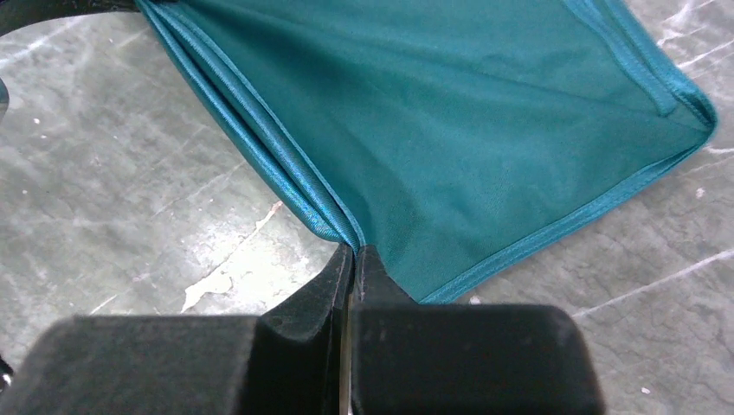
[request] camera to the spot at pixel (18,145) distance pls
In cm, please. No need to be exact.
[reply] 23
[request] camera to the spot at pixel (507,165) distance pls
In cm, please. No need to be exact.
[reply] 20
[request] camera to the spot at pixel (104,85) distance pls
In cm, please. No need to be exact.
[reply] 23
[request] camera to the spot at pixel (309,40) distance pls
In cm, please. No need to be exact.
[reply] 21
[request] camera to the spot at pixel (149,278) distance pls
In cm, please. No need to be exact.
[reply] 22
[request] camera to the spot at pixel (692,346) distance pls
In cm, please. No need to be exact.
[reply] 19
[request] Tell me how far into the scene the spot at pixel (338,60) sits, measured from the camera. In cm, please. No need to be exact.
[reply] 21
